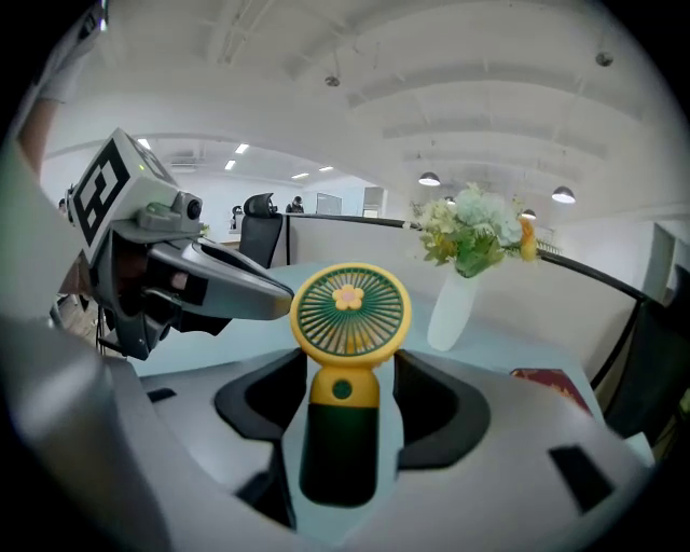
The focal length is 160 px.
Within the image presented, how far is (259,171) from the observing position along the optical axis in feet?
14.266

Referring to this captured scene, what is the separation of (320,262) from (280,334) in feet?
2.010

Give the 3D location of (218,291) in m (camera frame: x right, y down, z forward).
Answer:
(-0.080, 0.012, 0.081)

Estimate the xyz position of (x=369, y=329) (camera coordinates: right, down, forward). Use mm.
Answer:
(11, 36, 100)

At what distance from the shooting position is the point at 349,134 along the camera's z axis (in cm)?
315.4

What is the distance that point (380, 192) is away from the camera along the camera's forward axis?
519.0cm

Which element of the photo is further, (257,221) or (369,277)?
(257,221)

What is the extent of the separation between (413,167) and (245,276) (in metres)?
6.000

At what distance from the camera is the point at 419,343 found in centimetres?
33.6

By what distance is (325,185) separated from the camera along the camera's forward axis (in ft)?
17.087

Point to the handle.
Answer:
(343, 432)

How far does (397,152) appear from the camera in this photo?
4.041 m

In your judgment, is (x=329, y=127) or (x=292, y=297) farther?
(x=329, y=127)

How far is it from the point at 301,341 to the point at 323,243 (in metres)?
0.835

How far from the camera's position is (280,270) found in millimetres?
715

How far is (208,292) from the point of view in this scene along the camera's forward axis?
3.09 inches

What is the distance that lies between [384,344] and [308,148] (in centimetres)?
379.4

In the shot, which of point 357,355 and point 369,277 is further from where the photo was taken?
point 369,277
